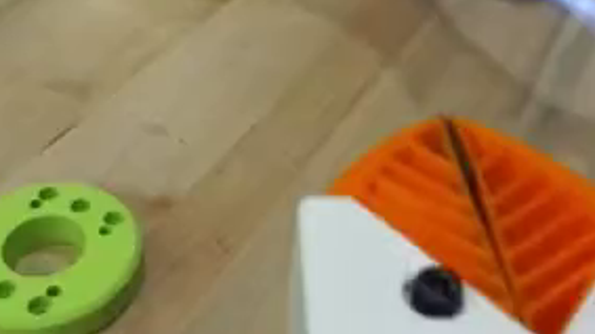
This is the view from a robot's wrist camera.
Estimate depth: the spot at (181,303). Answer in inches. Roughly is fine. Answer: 14
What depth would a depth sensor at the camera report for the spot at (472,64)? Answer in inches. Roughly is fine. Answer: 21
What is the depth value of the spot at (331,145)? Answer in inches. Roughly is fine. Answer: 18
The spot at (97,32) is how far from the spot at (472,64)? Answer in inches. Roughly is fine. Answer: 10
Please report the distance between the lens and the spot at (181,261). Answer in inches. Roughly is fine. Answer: 15
